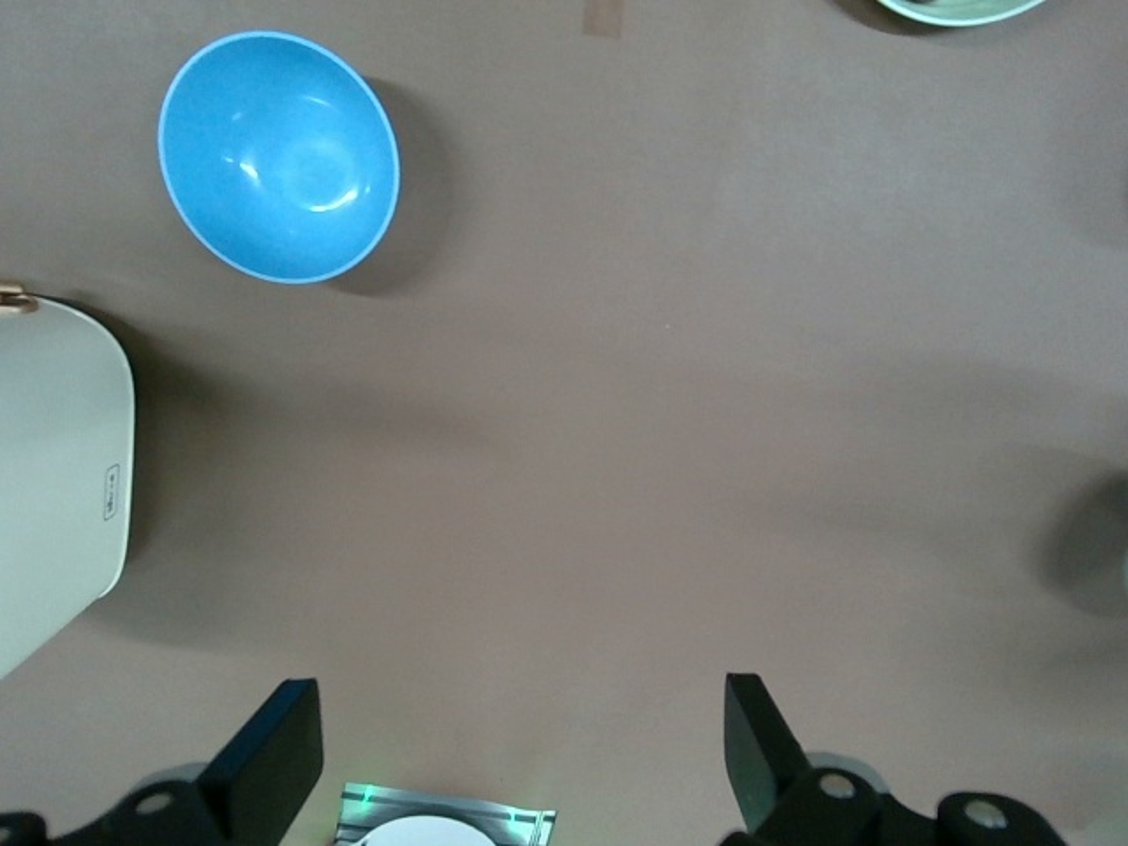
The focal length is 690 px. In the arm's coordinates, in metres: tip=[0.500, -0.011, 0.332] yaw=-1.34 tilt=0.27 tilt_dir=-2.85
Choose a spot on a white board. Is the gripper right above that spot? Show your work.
White board: at (55, 478)
Going straight down, the gripper lands at: (544, 351)
Error right in the image ≈ -0.291 m
Error up in the image ≈ -0.044 m
Image right, in the arm's axes = (cos(yaw), sin(yaw)) = (cos(-1.34), sin(-1.34)) = (0.229, -0.973)
Image up, in the arm's axes = (-sin(yaw), cos(yaw)) = (0.973, 0.229)
Move = error right × image right + error up × image up = -0.291 × (0.229, -0.973) + (-0.044) × (0.973, 0.229) = (-0.109, 0.273) m
New position = tip + move = (0.500, -0.011) + (-0.109, 0.273) = (0.391, 0.262) m
Distance to move = √((-0.109)² + 0.273²) = 0.294 m
Lined up (within 0.02 m)? 0.294 ≥ 0.02, so no
